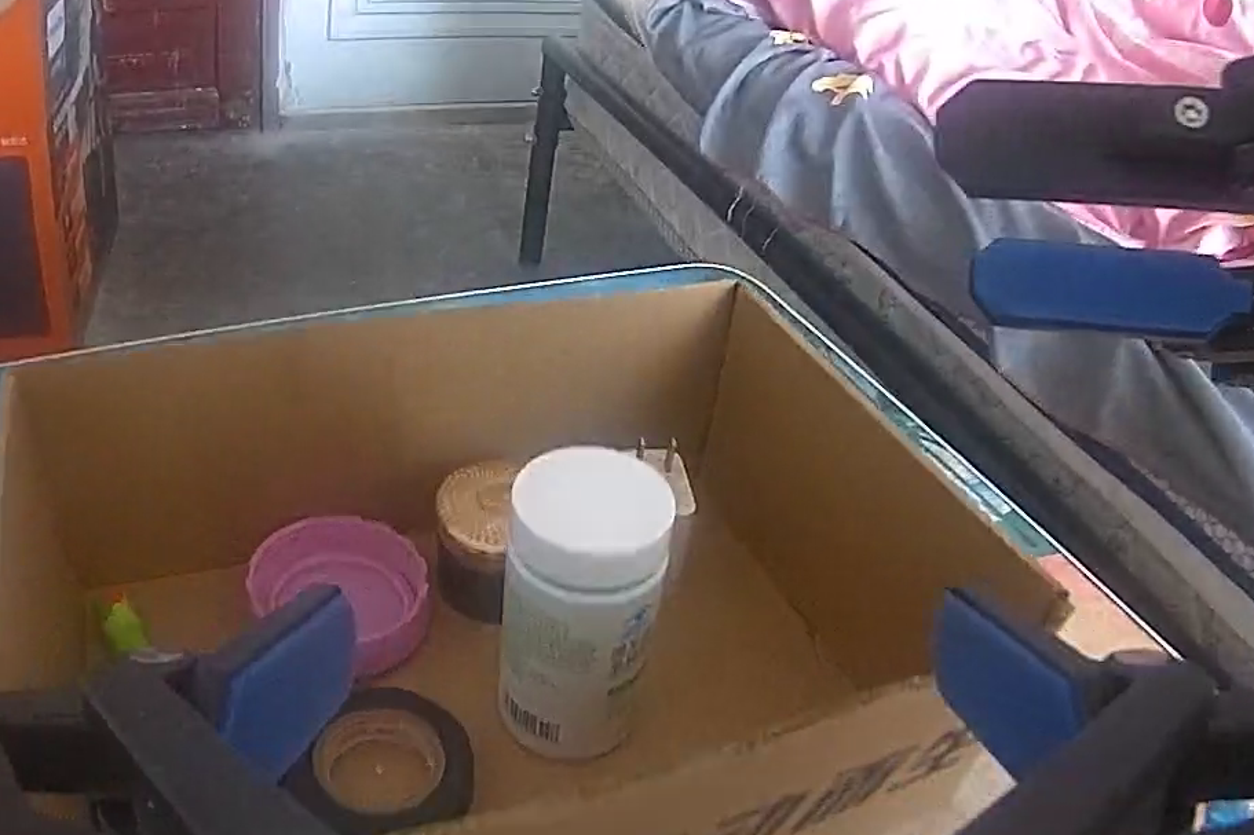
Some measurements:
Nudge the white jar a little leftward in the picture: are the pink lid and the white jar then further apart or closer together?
closer together

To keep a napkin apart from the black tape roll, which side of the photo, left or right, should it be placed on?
right

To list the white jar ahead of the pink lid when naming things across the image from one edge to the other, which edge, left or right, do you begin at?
right

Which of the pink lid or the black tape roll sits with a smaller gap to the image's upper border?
the pink lid

